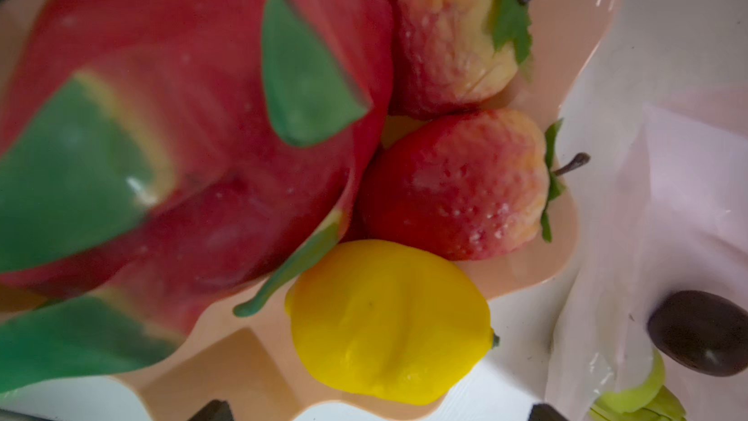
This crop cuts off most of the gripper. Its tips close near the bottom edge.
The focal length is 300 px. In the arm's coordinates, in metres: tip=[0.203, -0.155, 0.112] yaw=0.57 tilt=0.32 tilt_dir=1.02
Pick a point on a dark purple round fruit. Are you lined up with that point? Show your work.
Dark purple round fruit: at (703, 330)
Going straight down, the gripper lands at: (370, 390)
Gap right in the image ≈ 0.275 m
Gap up in the image ≈ -0.054 m, after correcting for the viewing angle (in raw pixels, the point is above the landing spot)
Image right, in the arm's axes = (cos(yaw), sin(yaw)) = (cos(0.57), sin(0.57)) = (0.842, 0.540)
Image up, in the arm's axes = (-sin(yaw), cos(yaw)) = (-0.540, 0.842)
Move = gap right * image right + gap up * image up = 0.275 * (0.842, 0.540) + (-0.054) * (-0.540, 0.842) = (0.261, 0.103) m
New position = tip + move = (0.203, -0.155) + (0.261, 0.103) = (0.464, -0.052) m
Length of the move = sqrt(0.261^2 + 0.103^2) = 0.281 m
Lined up (within 0.02 m)? 0.281 >= 0.02, so no
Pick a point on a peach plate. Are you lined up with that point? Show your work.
Peach plate: at (235, 361)
Going straight down, the gripper lands at: (370, 390)
Gap right in the image ≈ -0.054 m
Gap up in the image ≈ -0.020 m, after correcting for the viewing angle (in raw pixels, the point is above the landing spot)
Image right, in the arm's axes = (cos(yaw), sin(yaw)) = (cos(0.57), sin(0.57)) = (0.842, 0.540)
Image up, in the arm's axes = (-sin(yaw), cos(yaw)) = (-0.540, 0.842)
Move = gap right * image right + gap up * image up = -0.054 * (0.842, 0.540) + (-0.020) * (-0.540, 0.842) = (-0.035, -0.046) m
New position = tip + move = (0.203, -0.155) + (-0.035, -0.046) = (0.168, -0.201) m
Length of the move = sqrt((-0.035)^2 + (-0.046)^2) = 0.058 m
Lined up (within 0.02 m)? 0.058 >= 0.02, so no
